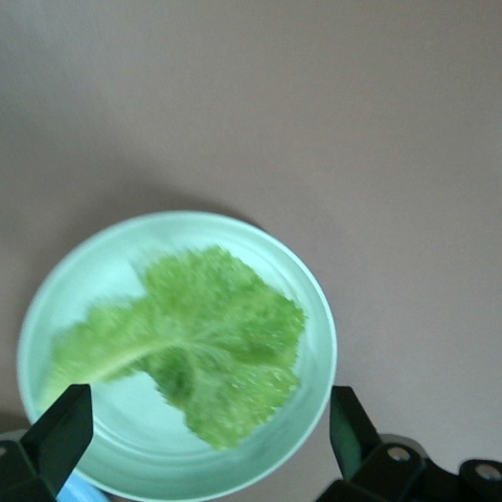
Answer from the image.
The distance from the fingertips to the lettuce at (210, 332) is 10 cm.
